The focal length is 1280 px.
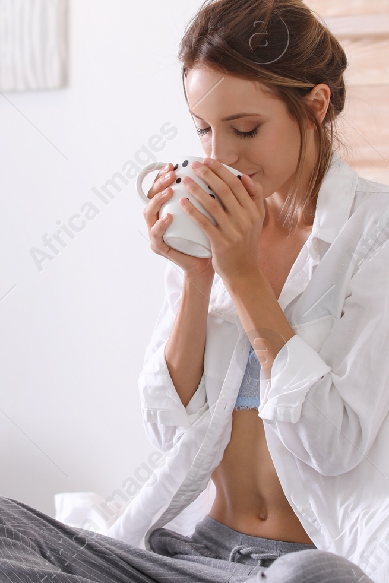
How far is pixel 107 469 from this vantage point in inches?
120

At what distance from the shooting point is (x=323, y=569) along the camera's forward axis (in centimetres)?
127

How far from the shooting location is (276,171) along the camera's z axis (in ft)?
5.34

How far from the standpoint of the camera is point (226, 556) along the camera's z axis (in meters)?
1.61

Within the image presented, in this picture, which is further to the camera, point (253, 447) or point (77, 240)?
point (77, 240)

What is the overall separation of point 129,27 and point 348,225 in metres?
1.50

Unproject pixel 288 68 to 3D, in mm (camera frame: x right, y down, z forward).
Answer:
(117, -277, 1581)

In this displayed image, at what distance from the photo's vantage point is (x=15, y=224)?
3.17 m

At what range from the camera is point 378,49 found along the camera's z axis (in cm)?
251

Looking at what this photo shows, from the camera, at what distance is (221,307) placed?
1.68 meters

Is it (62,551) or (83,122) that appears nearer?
(62,551)

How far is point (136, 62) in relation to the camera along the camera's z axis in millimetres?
2937

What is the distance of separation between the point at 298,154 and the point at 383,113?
0.91 metres

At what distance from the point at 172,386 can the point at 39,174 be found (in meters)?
1.58

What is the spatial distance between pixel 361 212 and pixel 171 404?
339 millimetres

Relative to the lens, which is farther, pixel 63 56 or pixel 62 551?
pixel 63 56

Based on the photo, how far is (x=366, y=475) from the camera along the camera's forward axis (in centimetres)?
148

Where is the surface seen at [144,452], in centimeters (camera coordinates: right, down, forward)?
(-12, 37, 297)

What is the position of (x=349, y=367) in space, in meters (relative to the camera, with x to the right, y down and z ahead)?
(0.17, 0.08, 1.45)

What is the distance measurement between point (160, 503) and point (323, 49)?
2.03 ft

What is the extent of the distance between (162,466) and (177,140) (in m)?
1.32
